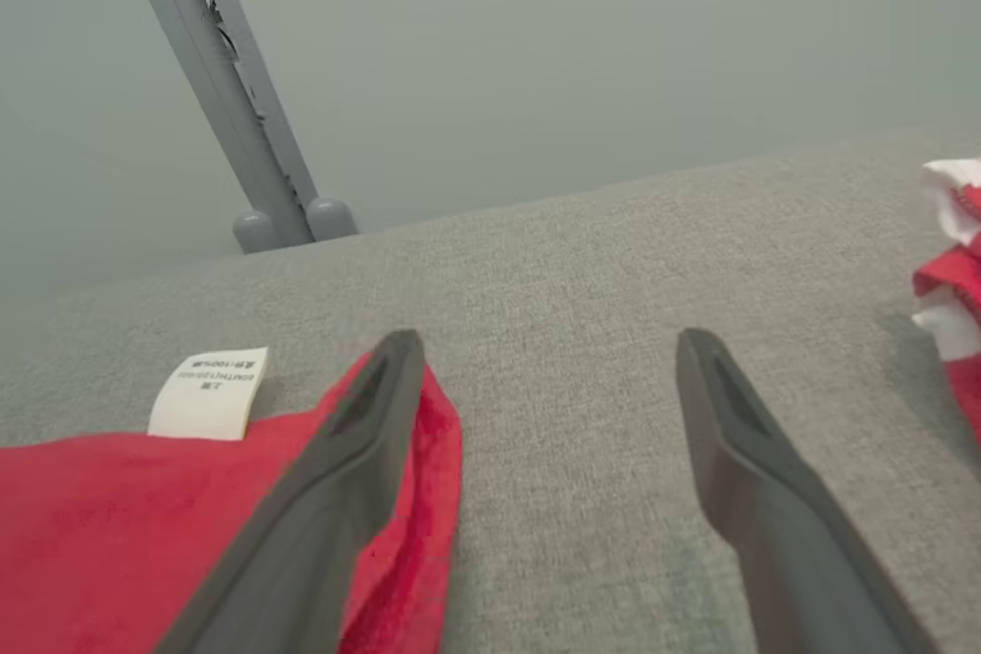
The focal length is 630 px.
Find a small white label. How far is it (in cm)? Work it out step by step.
Position in the image: (200, 410)
Edge pixels: (161, 389), (255, 394)
Span in pixels = √((255 − 161)² + (394 − 389)²) = 94 px
Actual span ≈ 2.7 cm
Depth = focal length × actual span ÷ span in pixels = 630 × 2.7 ÷ 94 = 18.1 cm
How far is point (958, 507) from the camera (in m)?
0.132
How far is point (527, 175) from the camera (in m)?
0.583
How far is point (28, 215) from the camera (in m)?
0.560
